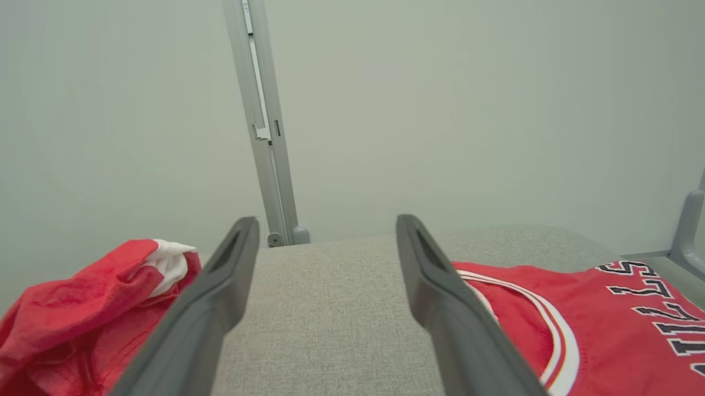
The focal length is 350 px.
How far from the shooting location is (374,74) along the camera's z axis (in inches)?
28.74

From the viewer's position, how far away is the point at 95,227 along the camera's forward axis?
77.5 centimetres

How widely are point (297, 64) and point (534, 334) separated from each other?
63.1 cm

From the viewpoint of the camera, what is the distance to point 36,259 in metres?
0.785

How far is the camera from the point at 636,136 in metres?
0.822

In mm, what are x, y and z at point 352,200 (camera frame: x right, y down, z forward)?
(-1, 6, 823)

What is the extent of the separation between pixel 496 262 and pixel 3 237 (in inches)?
43.24

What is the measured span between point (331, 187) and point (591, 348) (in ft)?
1.986

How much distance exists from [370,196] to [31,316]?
68.2 cm

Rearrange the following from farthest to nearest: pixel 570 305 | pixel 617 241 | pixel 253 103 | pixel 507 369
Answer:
1. pixel 617 241
2. pixel 253 103
3. pixel 570 305
4. pixel 507 369

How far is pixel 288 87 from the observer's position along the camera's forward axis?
0.724 meters

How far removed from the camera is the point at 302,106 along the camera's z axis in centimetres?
74.1

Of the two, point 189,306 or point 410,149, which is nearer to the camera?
point 189,306

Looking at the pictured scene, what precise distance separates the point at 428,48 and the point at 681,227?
0.772 m

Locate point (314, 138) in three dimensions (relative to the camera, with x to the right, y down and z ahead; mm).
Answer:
(-85, -133, 766)

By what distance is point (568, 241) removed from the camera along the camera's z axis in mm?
480

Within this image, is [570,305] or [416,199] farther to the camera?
[416,199]

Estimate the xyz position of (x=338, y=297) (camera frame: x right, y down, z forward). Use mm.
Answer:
(-15, 105, 364)

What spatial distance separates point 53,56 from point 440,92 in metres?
0.816

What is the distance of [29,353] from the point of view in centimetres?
18.7

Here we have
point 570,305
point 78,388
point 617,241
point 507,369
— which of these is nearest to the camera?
point 507,369

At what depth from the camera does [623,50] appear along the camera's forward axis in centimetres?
75.5

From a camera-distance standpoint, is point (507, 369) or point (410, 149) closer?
point (507, 369)
